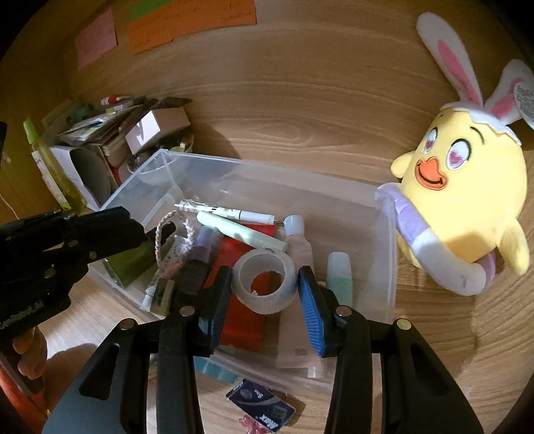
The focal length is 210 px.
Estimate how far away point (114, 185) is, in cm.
26.4
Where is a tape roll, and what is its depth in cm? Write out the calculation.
Pixel: (258, 261)
Edge pixels: (264, 248), (264, 314)
Apparent size = 314 - 248 = 66 px
Physical size ~ 3.9 cm
Depth = focal length * physical size / apparent size = 210 * 3.9 / 66 = 12.4 cm
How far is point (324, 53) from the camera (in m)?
0.16
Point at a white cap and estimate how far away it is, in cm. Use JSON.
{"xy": [293, 223], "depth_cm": 20.4}
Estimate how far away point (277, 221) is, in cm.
22.2
